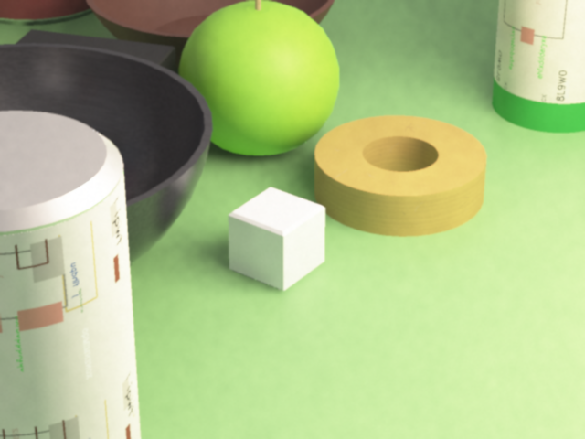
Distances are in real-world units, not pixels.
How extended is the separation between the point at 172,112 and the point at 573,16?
18.5 cm

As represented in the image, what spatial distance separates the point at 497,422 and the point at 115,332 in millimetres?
150

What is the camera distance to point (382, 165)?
2.130 feet

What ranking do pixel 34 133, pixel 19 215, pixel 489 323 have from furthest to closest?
pixel 489 323, pixel 34 133, pixel 19 215

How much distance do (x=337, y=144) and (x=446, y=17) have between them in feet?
0.642

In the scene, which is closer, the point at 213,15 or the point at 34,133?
the point at 34,133

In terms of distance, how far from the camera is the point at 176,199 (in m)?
0.539

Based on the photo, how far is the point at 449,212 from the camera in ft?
1.996

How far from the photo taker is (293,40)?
63.4 cm

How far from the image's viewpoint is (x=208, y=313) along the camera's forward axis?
56.0cm

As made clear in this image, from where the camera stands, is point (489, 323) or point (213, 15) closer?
point (489, 323)

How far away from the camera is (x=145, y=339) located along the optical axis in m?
0.546

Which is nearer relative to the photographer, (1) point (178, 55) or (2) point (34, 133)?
(2) point (34, 133)

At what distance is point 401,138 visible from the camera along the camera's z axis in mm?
644

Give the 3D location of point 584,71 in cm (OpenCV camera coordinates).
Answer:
(13.1, -6.6, 67.3)

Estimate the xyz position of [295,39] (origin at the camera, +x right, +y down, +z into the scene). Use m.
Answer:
(0.001, -0.076, 0.634)

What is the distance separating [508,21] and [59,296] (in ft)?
1.118

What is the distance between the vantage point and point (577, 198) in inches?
25.00

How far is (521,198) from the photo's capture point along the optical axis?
0.635m

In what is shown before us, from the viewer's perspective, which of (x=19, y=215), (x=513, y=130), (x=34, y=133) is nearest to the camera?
(x=19, y=215)

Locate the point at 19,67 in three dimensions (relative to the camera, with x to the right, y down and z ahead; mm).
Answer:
(-115, -64, 635)

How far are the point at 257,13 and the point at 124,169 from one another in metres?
0.089

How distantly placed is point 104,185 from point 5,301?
40mm
